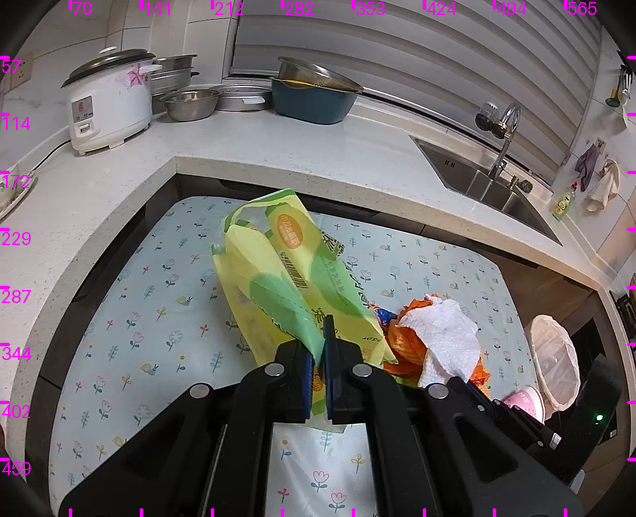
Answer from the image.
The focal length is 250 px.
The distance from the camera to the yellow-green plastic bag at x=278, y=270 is 4.8 inches.
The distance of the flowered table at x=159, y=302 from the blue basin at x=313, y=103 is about 23.3 inches.
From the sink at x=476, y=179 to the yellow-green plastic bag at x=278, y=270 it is 39.8 inches.
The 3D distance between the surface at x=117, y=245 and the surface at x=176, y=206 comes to 5.8 inches.
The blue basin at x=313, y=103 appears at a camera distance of 22.3 inches.
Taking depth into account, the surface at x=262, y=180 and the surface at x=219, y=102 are 16.8 inches apart.
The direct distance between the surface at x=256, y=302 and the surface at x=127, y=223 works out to 12.7 inches.
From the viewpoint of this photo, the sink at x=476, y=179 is 31.8 inches away.
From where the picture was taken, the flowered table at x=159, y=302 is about 10.2 inches away.
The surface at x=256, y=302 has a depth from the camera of 4.6 inches.
